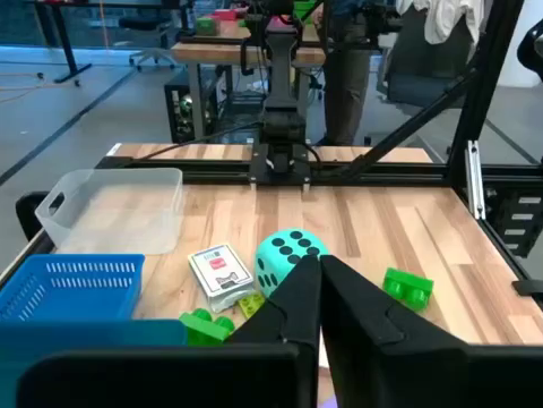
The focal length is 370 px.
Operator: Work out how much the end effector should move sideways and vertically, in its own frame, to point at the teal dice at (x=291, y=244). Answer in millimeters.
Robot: 9 millimetres left, 153 millimetres down
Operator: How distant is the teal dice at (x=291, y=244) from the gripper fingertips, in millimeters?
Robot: roughly 370 millimetres
